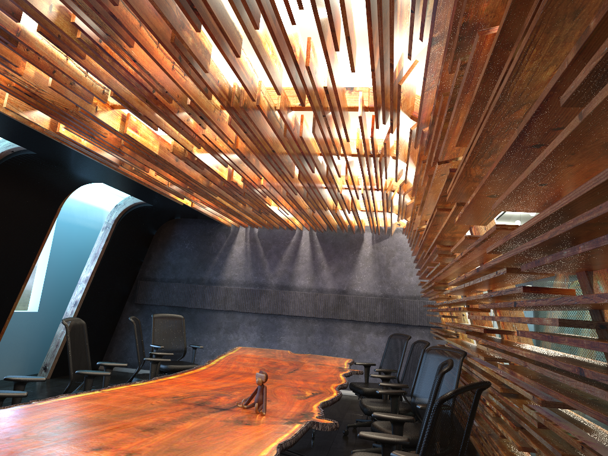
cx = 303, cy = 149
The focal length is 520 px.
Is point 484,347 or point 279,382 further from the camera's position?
point 279,382

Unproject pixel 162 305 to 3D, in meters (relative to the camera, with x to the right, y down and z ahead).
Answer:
(-2.83, 3.12, 10.45)

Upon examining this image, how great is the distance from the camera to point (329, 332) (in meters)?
9.81

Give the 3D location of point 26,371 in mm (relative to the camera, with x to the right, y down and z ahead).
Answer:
(-4771, 3817, 8949)

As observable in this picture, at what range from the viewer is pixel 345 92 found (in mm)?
4343

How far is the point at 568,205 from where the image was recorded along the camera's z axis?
1446mm

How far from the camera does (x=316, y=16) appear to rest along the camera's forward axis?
2671 mm

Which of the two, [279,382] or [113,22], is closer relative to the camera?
[113,22]

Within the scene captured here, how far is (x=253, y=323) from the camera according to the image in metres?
10.1

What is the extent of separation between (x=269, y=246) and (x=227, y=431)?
7.69 m

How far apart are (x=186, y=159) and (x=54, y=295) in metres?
5.75

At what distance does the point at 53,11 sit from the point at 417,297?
8.45 m

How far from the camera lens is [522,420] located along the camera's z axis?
2838 mm

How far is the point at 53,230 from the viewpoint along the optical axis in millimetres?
9611

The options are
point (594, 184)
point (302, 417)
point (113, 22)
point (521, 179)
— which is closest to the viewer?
point (594, 184)

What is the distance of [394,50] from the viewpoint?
294 centimetres

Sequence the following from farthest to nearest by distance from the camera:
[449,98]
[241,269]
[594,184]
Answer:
[241,269] → [449,98] → [594,184]

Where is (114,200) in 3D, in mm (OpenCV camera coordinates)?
(-4236, 1131, 11664)

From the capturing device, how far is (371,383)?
6808 mm

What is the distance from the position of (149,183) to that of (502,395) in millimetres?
5294

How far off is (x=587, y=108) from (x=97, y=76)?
3246mm

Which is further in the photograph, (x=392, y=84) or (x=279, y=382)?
(x=279, y=382)

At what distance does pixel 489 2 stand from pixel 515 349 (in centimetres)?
164
